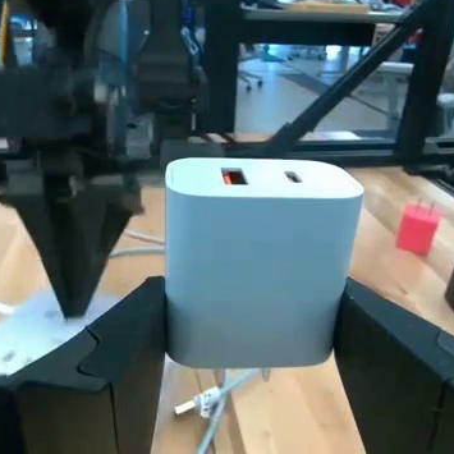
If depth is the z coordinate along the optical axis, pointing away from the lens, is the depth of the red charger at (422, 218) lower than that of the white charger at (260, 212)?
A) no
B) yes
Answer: A) no
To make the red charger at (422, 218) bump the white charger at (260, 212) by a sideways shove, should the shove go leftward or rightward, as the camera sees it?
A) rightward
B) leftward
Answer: B) leftward
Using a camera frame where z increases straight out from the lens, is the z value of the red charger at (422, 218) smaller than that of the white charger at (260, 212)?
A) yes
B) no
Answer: B) no
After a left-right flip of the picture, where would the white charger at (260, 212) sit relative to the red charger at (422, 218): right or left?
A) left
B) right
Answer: B) right
